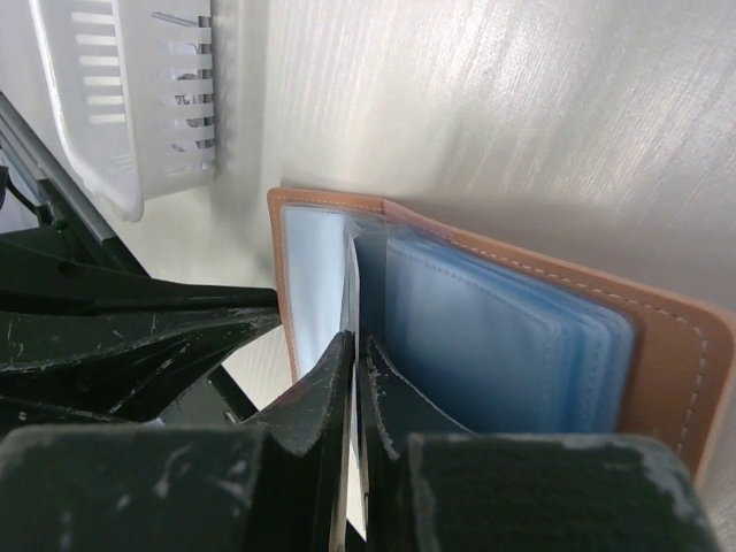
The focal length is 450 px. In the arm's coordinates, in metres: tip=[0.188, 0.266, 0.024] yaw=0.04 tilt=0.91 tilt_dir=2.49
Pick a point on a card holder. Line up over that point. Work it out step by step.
Card holder: pixel (673, 376)
Going straight down, the gripper lands at: (387, 326)
Error right in the picture: about 0.085 m
Error up in the picture: about 0.022 m (measured parallel to the ground, though from here the point appears below the landing spot)
Picture right, in the arm's axes = (cos(yaw), sin(yaw)) = (cos(0.04), sin(0.04)) = (0.999, 0.040)
Picture up, in the arm's axes = (-sin(yaw), cos(yaw)) = (-0.040, 0.999)
Move = error right * picture right + error up * picture up = 0.085 * (0.999, 0.040) + 0.022 * (-0.040, 0.999) = (0.084, 0.025) m
Goal = tip + move = (0.188, 0.266) + (0.084, 0.025) = (0.272, 0.291) m
Distance to move = sqrt(0.084^2 + 0.025^2) = 0.088 m
Lined up before moving (within 0.02 m)? 0.088 >= 0.02, so no
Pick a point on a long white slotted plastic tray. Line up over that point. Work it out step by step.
Long white slotted plastic tray: pixel (127, 62)
Going straight down, the gripper lands at: (387, 326)
Error right in the picture: about -0.088 m
Error up in the picture: about 0.087 m
Picture right, in the arm's axes = (cos(yaw), sin(yaw)) = (cos(0.04), sin(0.04)) = (0.999, 0.040)
Picture up, in the arm's axes = (-sin(yaw), cos(yaw)) = (-0.040, 0.999)
Move = error right * picture right + error up * picture up = -0.088 * (0.999, 0.040) + 0.087 * (-0.040, 0.999) = (-0.091, 0.083) m
Goal = tip + move = (0.188, 0.266) + (-0.091, 0.083) = (0.097, 0.349) m
Distance to move = sqrt((-0.091)^2 + 0.083^2) = 0.123 m
Lined up before moving (within 0.02 m)? 0.123 >= 0.02, so no
